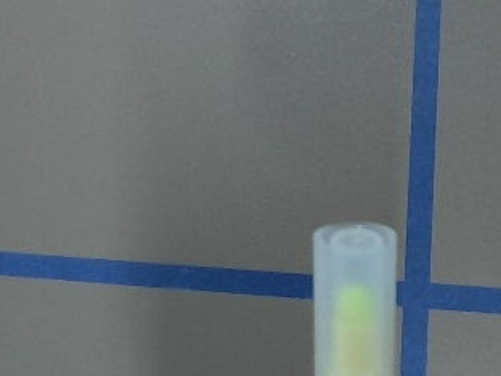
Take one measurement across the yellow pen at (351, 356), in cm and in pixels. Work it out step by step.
Actual size ≈ 1.6 cm
Edge pixels: (315, 356), (394, 356)
Apparent size = 394 − 315 = 79 px
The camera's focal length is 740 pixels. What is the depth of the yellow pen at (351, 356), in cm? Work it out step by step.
Distance from the camera = focal length × actual size / apparent size = 740 × 1.6 / 79 = 15.0 cm
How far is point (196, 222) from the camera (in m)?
0.31
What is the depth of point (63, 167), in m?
0.32
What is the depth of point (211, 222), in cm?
30.6
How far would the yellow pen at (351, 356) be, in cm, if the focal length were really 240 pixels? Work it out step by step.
Distance from the camera = focal length × actual size / apparent size = 240 × 1.6 / 79 = 4.9 cm
